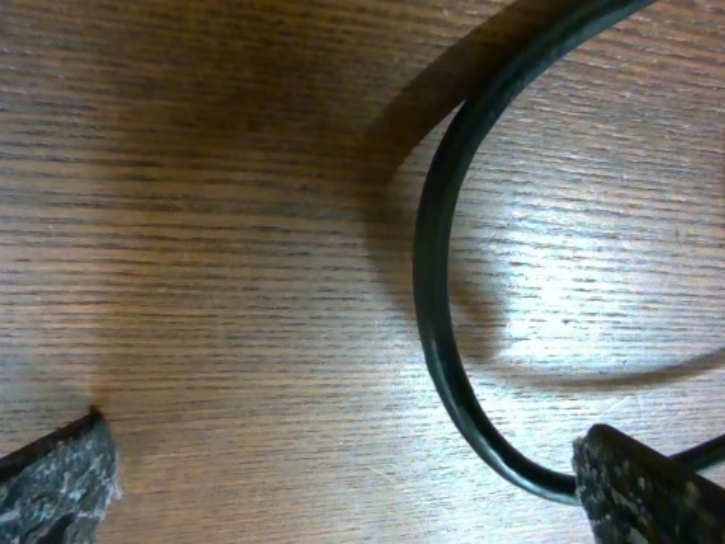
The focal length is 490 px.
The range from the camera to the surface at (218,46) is 6.7 cm.
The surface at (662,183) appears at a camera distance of 9.4 cm.
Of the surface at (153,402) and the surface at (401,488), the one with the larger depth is the surface at (401,488).
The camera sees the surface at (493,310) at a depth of 10.1 cm.
